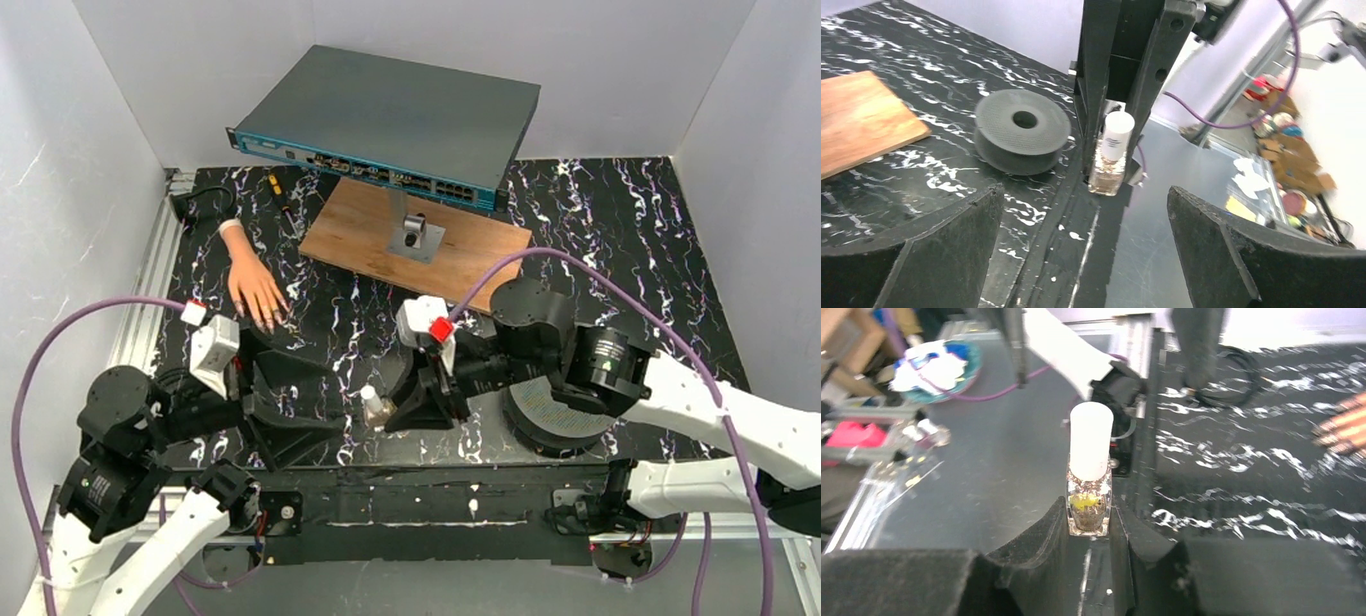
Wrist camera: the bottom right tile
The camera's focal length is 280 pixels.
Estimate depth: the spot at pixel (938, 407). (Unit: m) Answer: 0.661 metres.
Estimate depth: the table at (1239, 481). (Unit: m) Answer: 0.453 metres.
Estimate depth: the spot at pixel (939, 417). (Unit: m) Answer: 0.645 metres.
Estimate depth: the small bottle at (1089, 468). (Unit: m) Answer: 0.115 metres.
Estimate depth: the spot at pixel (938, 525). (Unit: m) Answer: 0.521 metres.
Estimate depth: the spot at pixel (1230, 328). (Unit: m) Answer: 0.600 metres.
